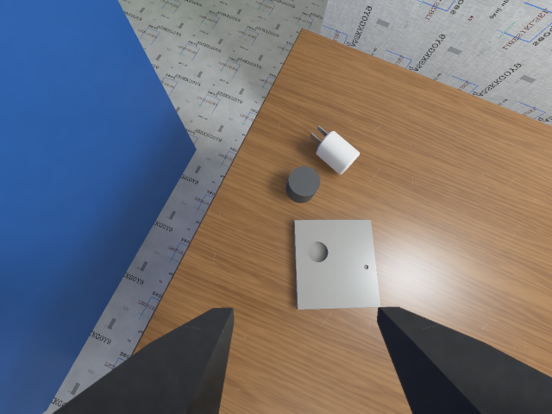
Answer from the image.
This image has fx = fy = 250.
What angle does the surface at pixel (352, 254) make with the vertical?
90 degrees
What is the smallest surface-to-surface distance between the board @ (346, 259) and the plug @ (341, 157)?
53 mm
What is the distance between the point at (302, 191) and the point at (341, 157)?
56 mm
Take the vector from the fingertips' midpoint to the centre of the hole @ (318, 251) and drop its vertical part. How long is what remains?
56 mm
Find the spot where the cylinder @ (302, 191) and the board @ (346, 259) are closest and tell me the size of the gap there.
21 mm
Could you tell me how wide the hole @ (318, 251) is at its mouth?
22 mm
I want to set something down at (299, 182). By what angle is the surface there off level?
0 degrees
